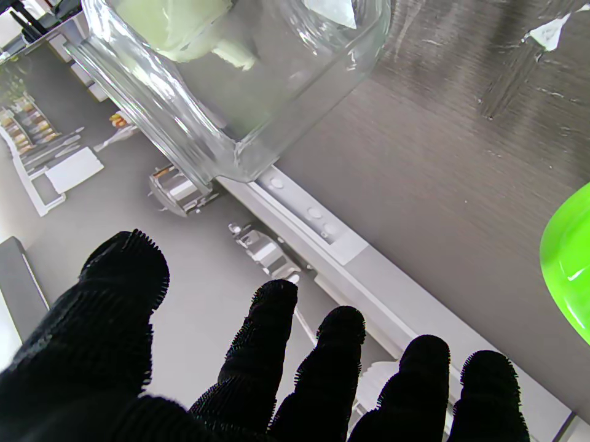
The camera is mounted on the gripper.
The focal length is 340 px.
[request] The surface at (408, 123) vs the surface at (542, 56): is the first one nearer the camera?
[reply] Nope.
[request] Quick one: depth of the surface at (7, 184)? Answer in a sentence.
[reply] Measured from the camera, the surface at (7, 184) is 67.8 centimetres away.
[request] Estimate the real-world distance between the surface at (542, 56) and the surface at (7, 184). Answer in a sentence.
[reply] The surface at (7, 184) lies at a distance from the surface at (542, 56) of about 87.1 centimetres.
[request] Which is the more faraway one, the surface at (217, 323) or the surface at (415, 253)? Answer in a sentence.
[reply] Of the surface at (217, 323) and the surface at (415, 253), the more remote from the camera is the surface at (217, 323).
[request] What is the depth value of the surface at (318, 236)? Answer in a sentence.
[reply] In this image, the depth of the surface at (318, 236) is roughly 54.0 centimetres.
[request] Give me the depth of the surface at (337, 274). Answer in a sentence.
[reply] From where the picture was taken, the surface at (337, 274) is about 50.3 centimetres away.
